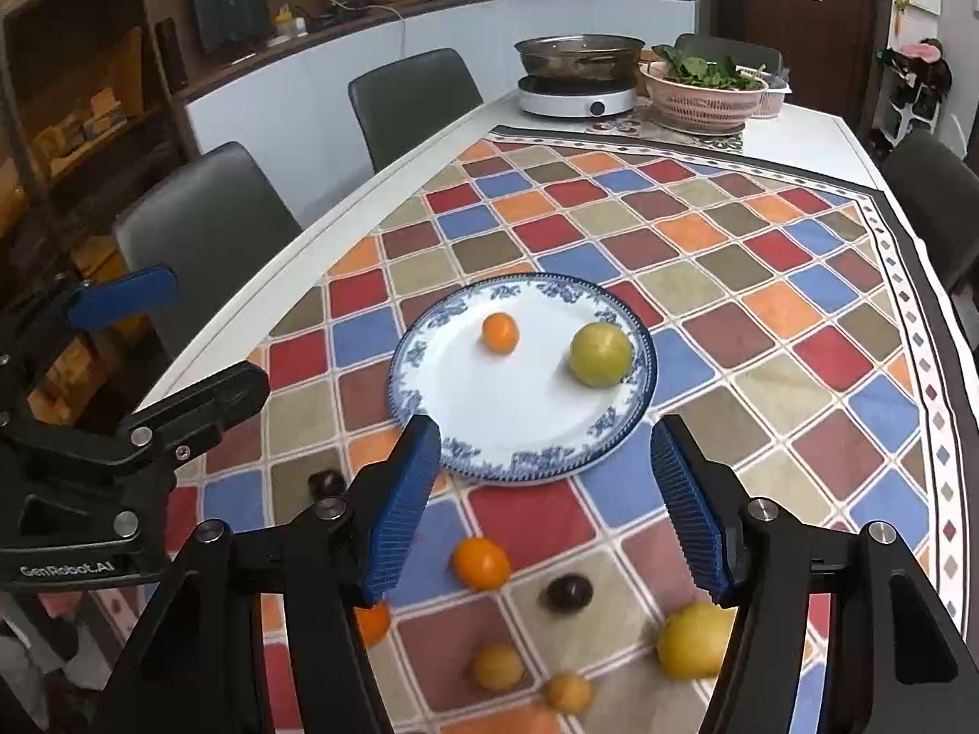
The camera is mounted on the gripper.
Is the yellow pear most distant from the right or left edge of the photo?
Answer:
Left
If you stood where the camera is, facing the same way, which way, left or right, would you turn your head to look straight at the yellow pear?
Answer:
Right
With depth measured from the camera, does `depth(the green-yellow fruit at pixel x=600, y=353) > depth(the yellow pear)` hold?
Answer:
Yes
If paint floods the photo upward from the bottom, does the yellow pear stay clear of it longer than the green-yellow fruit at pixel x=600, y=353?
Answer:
No
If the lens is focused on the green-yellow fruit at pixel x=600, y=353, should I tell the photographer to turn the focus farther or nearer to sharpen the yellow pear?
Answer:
Nearer
